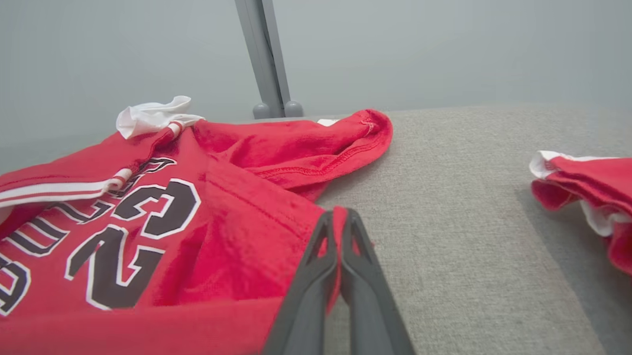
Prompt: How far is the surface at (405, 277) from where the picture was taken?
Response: 0.155 meters

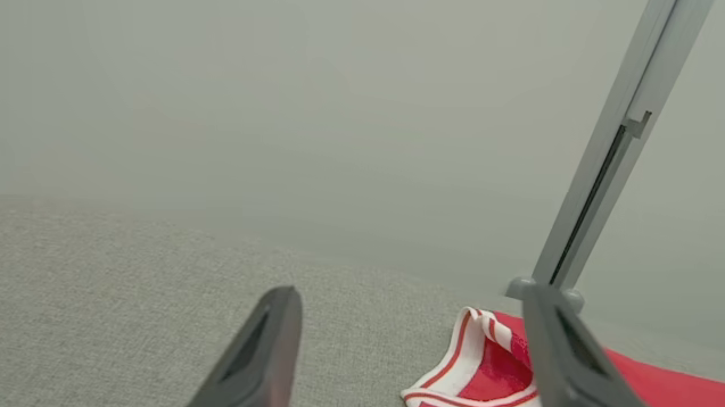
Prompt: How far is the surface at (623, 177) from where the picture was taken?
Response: 0.706 meters

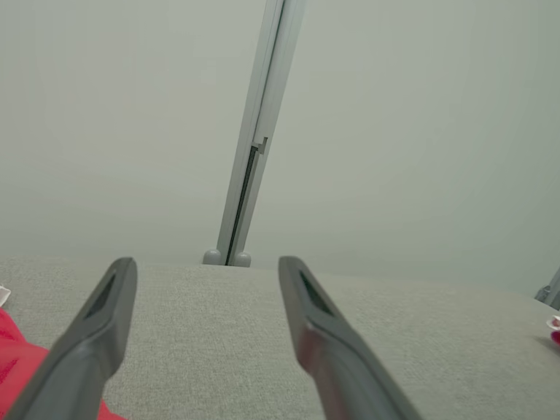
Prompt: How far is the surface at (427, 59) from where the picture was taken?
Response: 0.809 meters

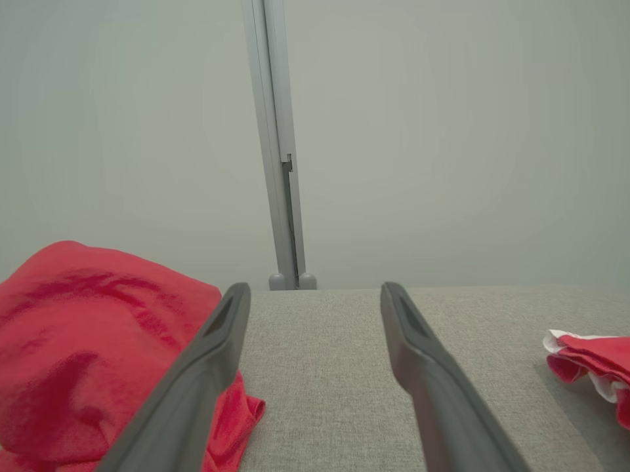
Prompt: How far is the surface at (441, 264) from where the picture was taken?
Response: 0.695 meters

